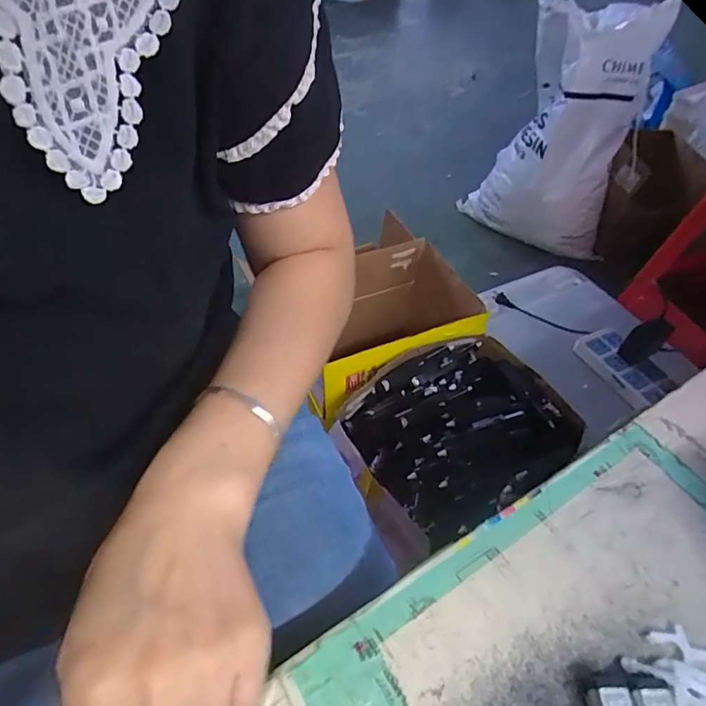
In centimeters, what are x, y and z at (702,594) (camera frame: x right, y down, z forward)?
(19.1, 13.3, 27.6)

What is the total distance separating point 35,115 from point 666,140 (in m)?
2.063

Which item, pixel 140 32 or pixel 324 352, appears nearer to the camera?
pixel 140 32

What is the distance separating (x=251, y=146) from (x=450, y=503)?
501 mm

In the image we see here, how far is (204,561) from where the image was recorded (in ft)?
0.643

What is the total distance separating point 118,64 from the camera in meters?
0.172

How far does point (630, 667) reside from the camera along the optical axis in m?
0.246

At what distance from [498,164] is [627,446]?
1433mm

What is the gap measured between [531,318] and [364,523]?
753 mm

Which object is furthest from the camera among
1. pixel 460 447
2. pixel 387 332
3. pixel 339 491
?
pixel 387 332

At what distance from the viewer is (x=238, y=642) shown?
18.1cm

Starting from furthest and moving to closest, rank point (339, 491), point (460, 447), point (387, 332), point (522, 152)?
point (522, 152), point (387, 332), point (460, 447), point (339, 491)

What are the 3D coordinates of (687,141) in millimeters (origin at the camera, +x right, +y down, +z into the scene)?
(1068, -675, 1610)

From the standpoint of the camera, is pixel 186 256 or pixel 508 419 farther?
pixel 508 419

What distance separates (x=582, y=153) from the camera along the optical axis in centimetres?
136.5

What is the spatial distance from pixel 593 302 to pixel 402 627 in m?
0.957

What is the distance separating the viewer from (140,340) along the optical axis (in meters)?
0.232

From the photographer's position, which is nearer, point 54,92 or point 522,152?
point 54,92

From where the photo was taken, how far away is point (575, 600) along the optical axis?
271 mm

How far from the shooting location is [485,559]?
279 mm

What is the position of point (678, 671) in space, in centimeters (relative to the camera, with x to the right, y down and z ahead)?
(15.6, 15.3, 24.2)

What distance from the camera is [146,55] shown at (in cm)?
17.5

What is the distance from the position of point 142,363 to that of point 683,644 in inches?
12.06
